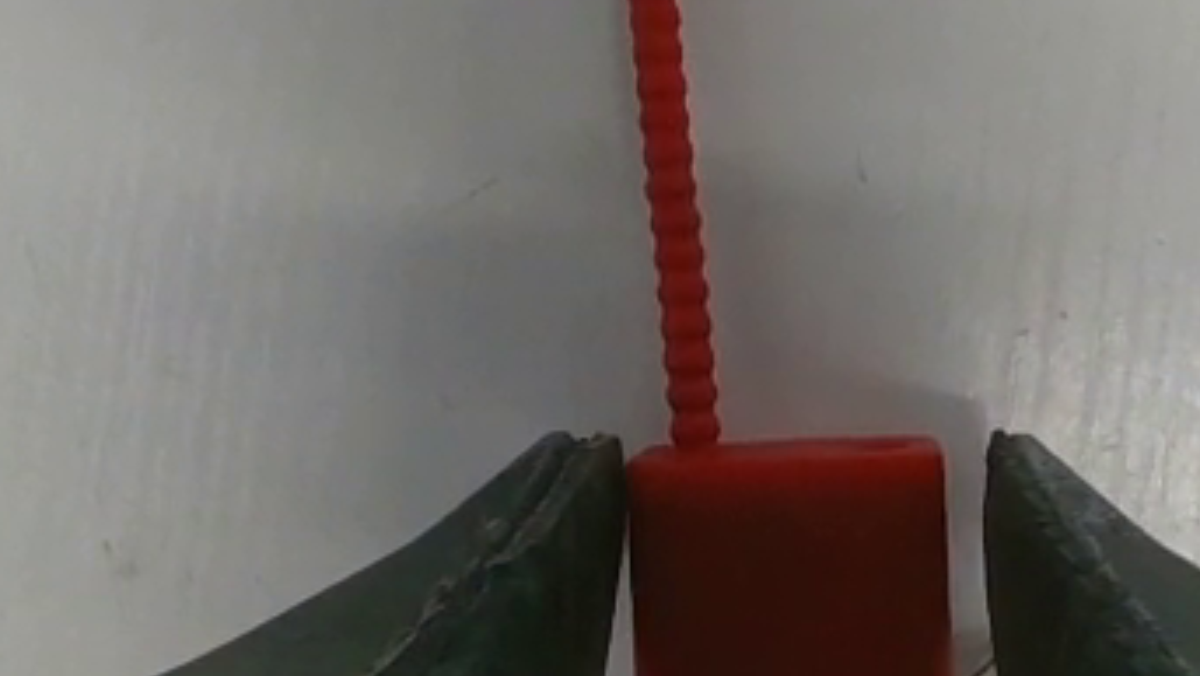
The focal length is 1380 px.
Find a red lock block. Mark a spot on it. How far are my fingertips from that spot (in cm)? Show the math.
Where the fingertips would meet: pixel (796, 468), depth ≈ 14.9 cm
Red lock block: pixel (788, 565), depth ≈ 14.2 cm
Forward = object depth − fingertip depth = 14.2 − 14.9 = -0.7 cm
Right of the fingertips ≈ -0.1 cm
Down from the fingertips ≈ 0.9 cm
Total distance = √(forward² + right² + down²) = √((-0.7)² + (-0.1)² + 0.9²) = 1.1 cm
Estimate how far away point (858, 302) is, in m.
0.158
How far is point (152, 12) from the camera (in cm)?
15.4
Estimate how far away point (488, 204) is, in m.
0.156
